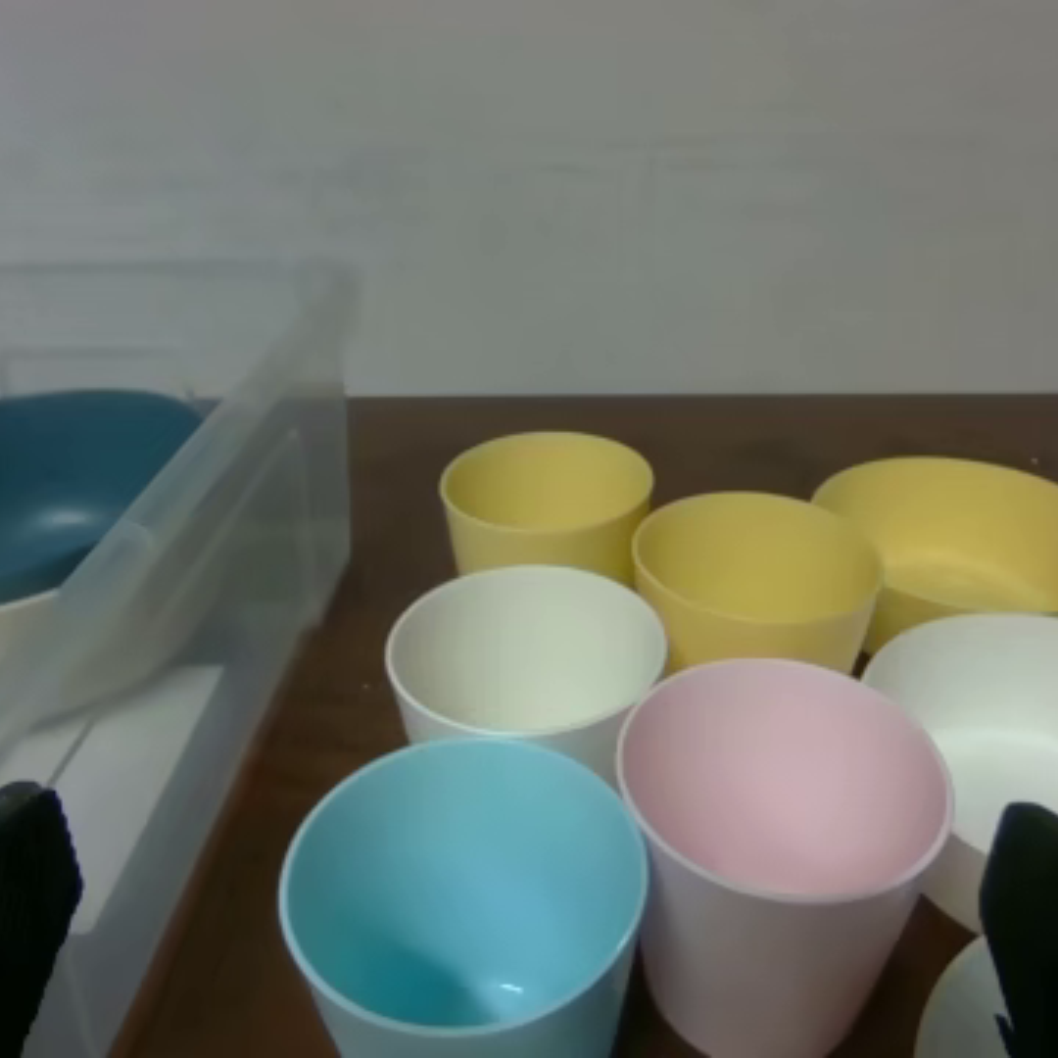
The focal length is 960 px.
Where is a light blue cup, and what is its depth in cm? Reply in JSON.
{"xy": [468, 853], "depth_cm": 24.4}
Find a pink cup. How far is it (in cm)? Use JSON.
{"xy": [789, 794], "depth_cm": 26.1}
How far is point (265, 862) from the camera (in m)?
0.31
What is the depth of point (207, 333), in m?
0.43
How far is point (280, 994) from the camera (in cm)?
26.6
